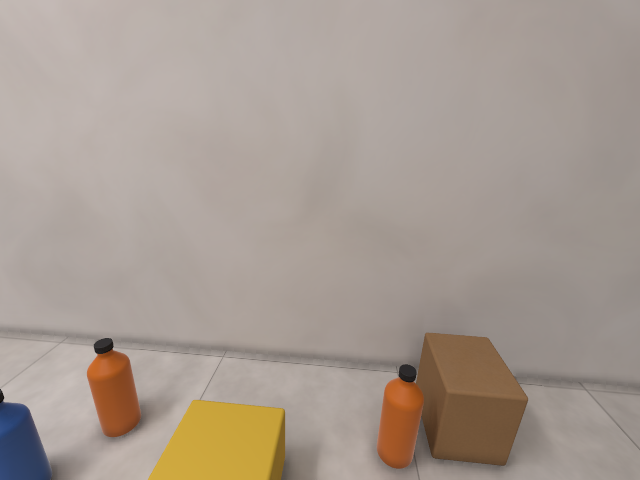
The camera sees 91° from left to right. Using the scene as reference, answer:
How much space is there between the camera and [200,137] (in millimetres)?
871

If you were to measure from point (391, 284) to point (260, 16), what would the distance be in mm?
804

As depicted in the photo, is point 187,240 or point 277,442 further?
point 187,240

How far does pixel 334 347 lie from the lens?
3.525 feet

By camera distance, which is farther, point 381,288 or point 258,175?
point 381,288

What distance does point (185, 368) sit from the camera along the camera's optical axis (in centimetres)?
103.1

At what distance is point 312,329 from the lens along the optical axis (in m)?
1.057

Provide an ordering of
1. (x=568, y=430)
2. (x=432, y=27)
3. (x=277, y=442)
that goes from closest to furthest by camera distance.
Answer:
(x=277, y=442), (x=432, y=27), (x=568, y=430)

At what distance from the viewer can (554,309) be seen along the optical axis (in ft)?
3.146

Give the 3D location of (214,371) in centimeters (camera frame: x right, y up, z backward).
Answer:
(-34.5, -43.0, -102.3)

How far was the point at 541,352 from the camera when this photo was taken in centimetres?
101.4

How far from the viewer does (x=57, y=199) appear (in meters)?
0.972

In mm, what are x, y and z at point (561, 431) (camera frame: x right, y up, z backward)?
(667, -529, -864)

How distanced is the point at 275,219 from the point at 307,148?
0.227 meters

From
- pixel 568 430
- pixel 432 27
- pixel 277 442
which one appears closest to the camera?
pixel 277 442

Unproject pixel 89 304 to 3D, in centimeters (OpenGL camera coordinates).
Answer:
(-80.9, -22.6, -109.9)

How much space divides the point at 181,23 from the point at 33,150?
589mm

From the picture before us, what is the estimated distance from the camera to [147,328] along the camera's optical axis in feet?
3.652

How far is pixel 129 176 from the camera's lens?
92.7 centimetres

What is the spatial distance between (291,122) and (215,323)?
0.710 m

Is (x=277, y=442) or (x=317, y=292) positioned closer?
(x=277, y=442)

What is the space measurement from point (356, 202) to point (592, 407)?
0.945 m

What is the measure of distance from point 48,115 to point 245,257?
0.679 metres
